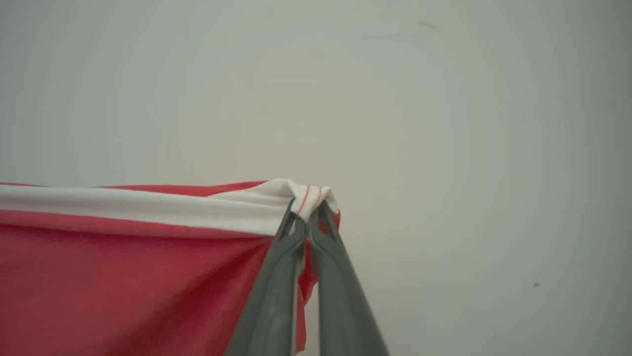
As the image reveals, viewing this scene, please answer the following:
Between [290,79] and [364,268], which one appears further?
[290,79]

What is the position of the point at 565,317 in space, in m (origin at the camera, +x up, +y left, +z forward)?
(-0.147, -0.304, 0.275)

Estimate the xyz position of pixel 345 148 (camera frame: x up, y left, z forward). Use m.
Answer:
(0.079, -0.048, 0.392)

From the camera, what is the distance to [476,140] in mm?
350

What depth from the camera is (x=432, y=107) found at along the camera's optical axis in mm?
370

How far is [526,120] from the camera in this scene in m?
0.338

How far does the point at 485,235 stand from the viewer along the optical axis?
1.036 feet

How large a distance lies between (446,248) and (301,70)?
1.197 ft

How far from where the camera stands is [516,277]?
0.297m

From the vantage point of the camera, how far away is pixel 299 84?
41.6 cm

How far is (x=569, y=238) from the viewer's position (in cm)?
27.5

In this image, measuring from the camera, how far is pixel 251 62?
0.428m

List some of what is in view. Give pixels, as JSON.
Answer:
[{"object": "garment", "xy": [123, 267]}]

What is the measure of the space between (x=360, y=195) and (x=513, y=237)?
0.206m

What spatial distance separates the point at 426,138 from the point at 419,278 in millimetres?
208

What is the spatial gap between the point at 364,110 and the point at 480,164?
0.191 m

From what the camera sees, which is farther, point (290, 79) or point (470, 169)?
point (290, 79)

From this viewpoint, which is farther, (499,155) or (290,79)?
(290,79)
